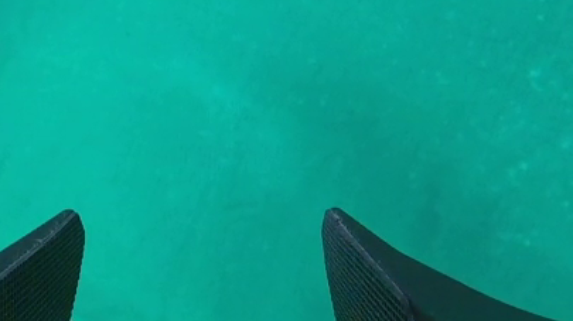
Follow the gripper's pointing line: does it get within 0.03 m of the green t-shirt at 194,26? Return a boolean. False
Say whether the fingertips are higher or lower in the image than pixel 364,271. Higher.
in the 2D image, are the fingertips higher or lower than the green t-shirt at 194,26 Lower.
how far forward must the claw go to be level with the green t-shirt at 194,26 169 mm.
